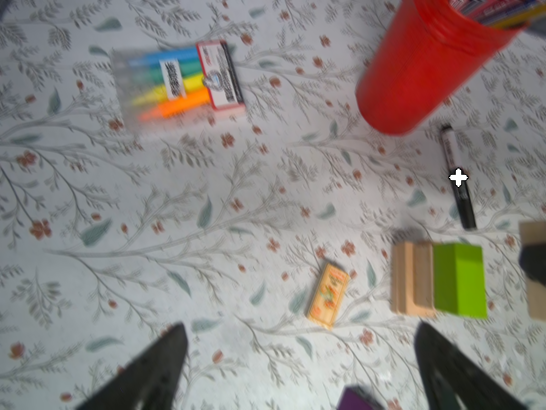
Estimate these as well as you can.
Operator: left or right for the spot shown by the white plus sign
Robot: right
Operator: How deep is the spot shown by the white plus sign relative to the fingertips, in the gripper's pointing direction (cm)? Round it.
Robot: 24 centimetres
